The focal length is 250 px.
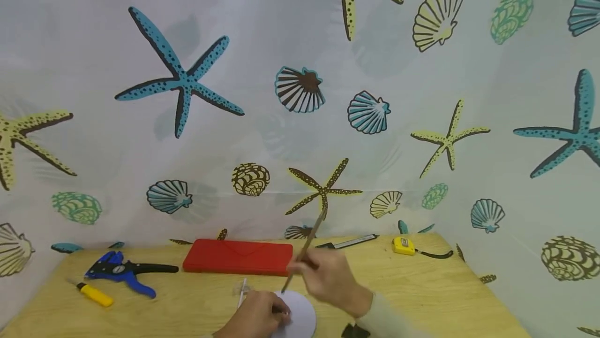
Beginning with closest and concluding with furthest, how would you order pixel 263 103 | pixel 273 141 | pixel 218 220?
pixel 263 103
pixel 273 141
pixel 218 220

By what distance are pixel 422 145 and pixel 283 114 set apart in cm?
34.0

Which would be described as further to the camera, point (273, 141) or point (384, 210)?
point (384, 210)

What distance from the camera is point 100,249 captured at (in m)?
0.603

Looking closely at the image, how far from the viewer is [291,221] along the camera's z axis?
0.663m

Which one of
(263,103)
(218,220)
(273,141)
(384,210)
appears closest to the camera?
(263,103)

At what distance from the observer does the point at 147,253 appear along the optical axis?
61.4cm

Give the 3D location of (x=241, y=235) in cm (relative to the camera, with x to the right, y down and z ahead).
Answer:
(-19.9, 19.7, 65.5)

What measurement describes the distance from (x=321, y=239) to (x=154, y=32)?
621 mm

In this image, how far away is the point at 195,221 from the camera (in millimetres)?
600

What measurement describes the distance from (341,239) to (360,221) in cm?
8.3

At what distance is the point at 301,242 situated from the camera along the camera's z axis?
2.245 feet

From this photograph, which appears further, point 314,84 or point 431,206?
point 431,206

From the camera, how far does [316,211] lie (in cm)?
65.4

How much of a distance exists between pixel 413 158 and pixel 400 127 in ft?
0.341

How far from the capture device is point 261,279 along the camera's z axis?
0.560 m

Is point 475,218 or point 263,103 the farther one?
point 475,218

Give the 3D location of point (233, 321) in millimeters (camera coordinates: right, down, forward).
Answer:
(-141, 287, 418)

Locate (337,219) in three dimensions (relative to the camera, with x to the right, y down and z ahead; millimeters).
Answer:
(54, 156, 677)

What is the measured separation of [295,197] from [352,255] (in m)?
0.247

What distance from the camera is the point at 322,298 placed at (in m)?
0.367

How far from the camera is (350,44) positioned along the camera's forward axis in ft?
1.441

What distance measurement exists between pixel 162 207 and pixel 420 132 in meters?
0.610
